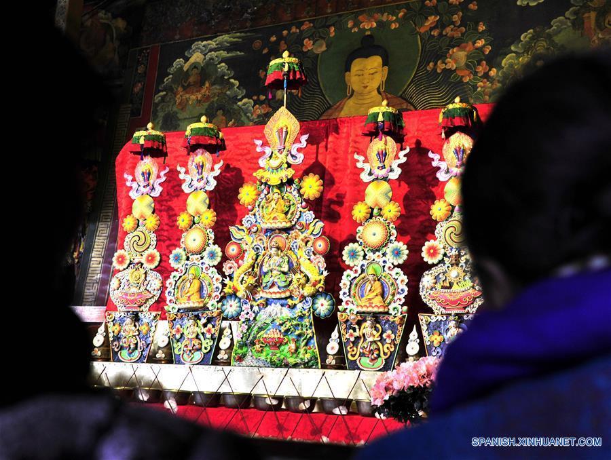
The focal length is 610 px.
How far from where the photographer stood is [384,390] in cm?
335

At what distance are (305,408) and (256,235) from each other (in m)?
1.45

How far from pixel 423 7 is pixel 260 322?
143 inches

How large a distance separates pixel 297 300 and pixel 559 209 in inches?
167

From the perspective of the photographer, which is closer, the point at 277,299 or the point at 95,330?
the point at 277,299

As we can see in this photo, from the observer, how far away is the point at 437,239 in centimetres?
457

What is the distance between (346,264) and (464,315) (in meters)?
1.01

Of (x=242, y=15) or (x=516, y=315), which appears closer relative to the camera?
(x=516, y=315)

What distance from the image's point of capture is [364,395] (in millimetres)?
4293

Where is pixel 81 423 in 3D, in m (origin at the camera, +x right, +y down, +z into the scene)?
(-0.22, 0.19, 0.61)

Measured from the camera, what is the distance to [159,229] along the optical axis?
5637 millimetres

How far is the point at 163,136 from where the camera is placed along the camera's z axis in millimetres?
5520

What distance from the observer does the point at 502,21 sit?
18.9ft

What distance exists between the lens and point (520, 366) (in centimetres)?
59

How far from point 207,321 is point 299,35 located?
343 centimetres

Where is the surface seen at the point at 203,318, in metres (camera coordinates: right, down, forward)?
(-0.86, 0.75, 5.13)

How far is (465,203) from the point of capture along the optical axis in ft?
2.23

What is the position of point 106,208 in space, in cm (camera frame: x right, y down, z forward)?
(-239, -26, 733)

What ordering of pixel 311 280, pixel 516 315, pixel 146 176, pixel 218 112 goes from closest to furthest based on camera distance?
pixel 516 315 < pixel 311 280 < pixel 146 176 < pixel 218 112

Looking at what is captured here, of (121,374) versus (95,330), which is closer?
(121,374)

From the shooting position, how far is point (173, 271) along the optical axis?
5.41 metres

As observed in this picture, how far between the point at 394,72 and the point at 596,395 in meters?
5.88

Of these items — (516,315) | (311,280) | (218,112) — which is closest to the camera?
(516,315)
